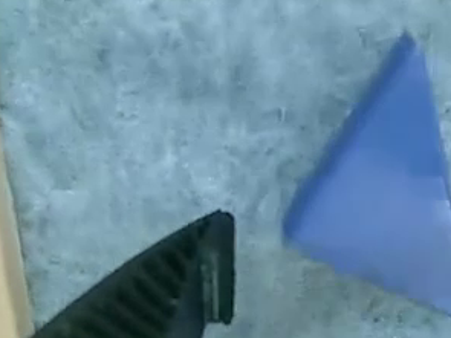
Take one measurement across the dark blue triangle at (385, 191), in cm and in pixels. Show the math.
True size ~ 3.3 cm
Endpoints: (286, 212), (449, 178)
Size in pixels = sqrt((449 - 286)**2 + (212 - 178)**2) = 167 px
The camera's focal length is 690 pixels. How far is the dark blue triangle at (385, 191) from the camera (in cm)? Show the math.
Distance = focal length * true size / size in pixels = 690 * 3.3 / 167 = 13.6 cm
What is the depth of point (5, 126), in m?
0.140
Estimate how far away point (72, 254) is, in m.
0.153
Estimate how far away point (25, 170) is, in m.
0.144
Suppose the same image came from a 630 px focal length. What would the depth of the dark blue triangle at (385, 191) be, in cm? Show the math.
Distance = focal length * true size / size in pixels = 630 * 3.3 / 167 = 12.4 cm
